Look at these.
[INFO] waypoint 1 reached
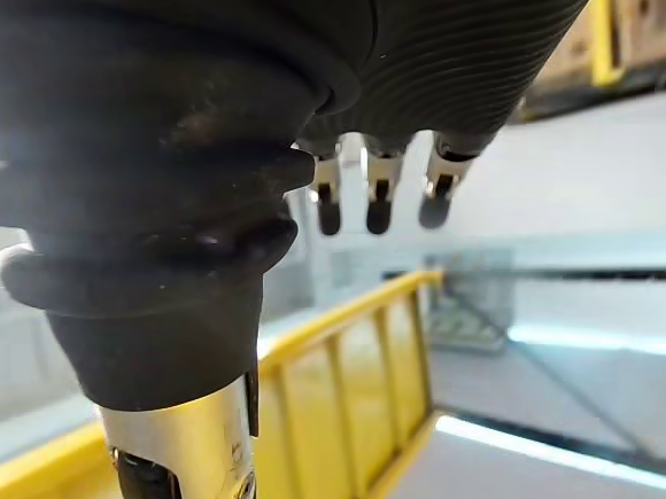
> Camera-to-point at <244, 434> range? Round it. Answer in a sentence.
The camera sees the point at <244, 434> at a depth of 8 cm.
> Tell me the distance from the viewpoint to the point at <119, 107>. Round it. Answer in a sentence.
The point at <119, 107> is at a depth of 5 cm.
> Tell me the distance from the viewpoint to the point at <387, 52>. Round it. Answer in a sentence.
From the viewpoint of this photo, the point at <387, 52> is 7 cm away.
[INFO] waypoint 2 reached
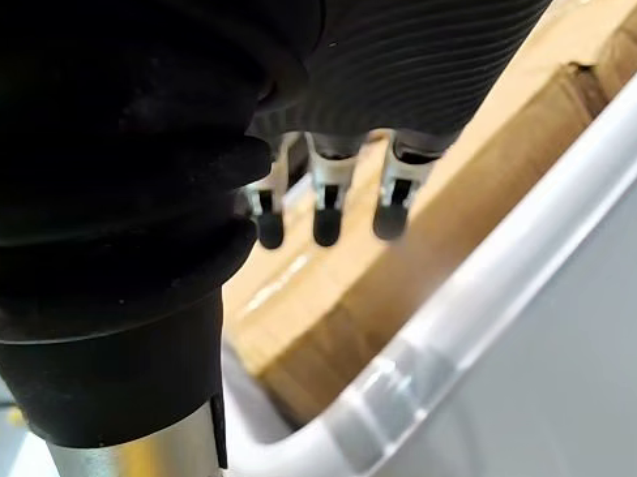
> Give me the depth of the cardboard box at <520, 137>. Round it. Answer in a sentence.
The camera sees the cardboard box at <520, 137> at a depth of 24 cm.
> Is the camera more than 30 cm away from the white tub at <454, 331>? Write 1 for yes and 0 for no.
0
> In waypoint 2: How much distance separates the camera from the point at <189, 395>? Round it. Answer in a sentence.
In camera coordinates, the point at <189, 395> has a depth of 6 cm.
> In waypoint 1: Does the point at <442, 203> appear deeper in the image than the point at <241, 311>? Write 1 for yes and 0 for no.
1
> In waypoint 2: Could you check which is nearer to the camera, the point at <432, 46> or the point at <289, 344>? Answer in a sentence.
Of the point at <432, 46> and the point at <289, 344>, the camera is closer to the point at <432, 46>.
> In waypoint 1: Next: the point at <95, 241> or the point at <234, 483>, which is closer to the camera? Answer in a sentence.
Weighing the point at <95, 241> against the point at <234, 483> for camera distance, the nearer is the point at <95, 241>.
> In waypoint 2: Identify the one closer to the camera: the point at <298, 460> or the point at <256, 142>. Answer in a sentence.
From the camera's viewpoint, the closer of the point at <298, 460> and the point at <256, 142> is the point at <256, 142>.
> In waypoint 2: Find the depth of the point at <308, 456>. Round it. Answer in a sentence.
The estimated depth of the point at <308, 456> from the camera is 16 cm.
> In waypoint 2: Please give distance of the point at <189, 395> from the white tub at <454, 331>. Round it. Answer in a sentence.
The distance of the point at <189, 395> from the white tub at <454, 331> is about 14 cm.
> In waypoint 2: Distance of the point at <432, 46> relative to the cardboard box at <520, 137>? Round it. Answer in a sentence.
The point at <432, 46> lies at a distance from the cardboard box at <520, 137> of about 19 cm.
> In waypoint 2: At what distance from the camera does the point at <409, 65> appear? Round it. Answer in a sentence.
From where the picture was taken, the point at <409, 65> is about 8 cm away.
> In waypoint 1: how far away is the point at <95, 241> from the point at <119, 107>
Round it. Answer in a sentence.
A straight line from the point at <119, 107> to the point at <95, 241> would be 2 cm long.
